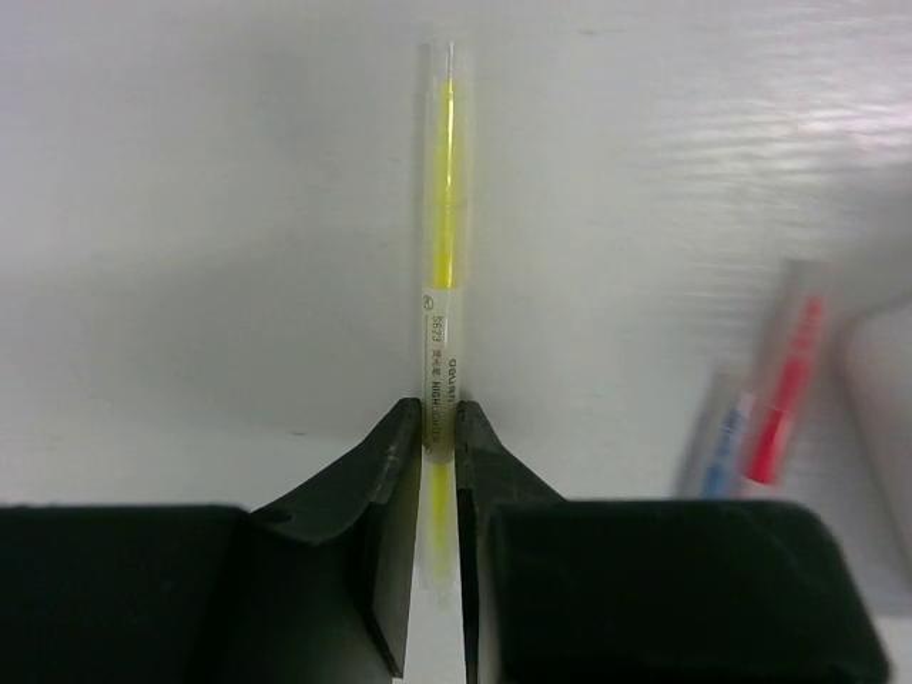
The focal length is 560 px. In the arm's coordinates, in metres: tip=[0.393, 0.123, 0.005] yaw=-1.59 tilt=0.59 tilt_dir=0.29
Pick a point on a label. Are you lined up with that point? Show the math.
Label: at (442, 305)
Spot straight below the gripper: (438, 410)
Gap right in the picture: about 0.001 m
Gap up in the picture: about 0.029 m
Picture right, in the arm's axes = (cos(yaw), sin(yaw)) = (cos(-1.59), sin(-1.59)) = (-0.019, -1.000)
Picture up, in the arm's axes = (-sin(yaw), cos(yaw)) = (1.000, -0.019)
Move = gap right * picture right + gap up * picture up = 0.001 * (-0.019, -1.000) + 0.029 * (1.000, -0.019) = (0.029, -0.002) m
Target = tip + move = (0.393, 0.123) + (0.029, -0.002) = (0.422, 0.121) m
Length of the move = sqrt(0.029^2 + (-0.002)^2) = 0.029 m
Lined up (within 0.02 m)? 0.029 >= 0.02, so no
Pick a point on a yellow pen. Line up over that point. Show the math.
Yellow pen: at (445, 184)
Spot straight below the gripper: (438, 410)
Gap right in the picture: about 0.003 m
Gap up in the picture: about 0.058 m
Picture right, in the arm's axes = (cos(yaw), sin(yaw)) = (cos(-1.59), sin(-1.59)) = (-0.019, -1.000)
Picture up, in the arm's axes = (-sin(yaw), cos(yaw)) = (1.000, -0.019)
Move = gap right * picture right + gap up * picture up = 0.003 * (-0.019, -1.000) + 0.058 * (1.000, -0.019) = (0.058, -0.004) m
Target = tip + move = (0.393, 0.123) + (0.058, -0.004) = (0.451, 0.119) m
Length of the move = sqrt(0.058^2 + (-0.004)^2) = 0.058 m
Lined up already (within 0.02 m)? 0.058 >= 0.02, so no
